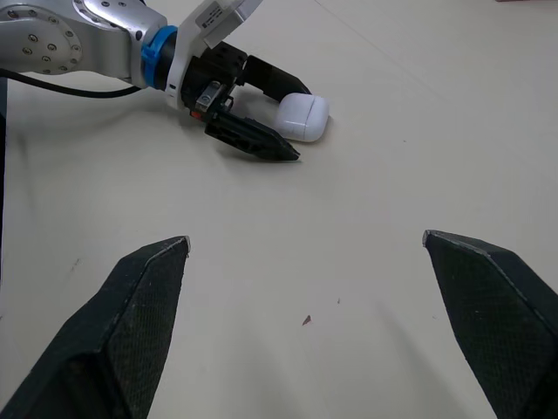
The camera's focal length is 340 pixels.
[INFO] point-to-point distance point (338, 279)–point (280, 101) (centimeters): 19
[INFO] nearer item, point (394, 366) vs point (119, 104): point (394, 366)
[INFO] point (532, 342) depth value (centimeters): 6
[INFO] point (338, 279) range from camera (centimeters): 22
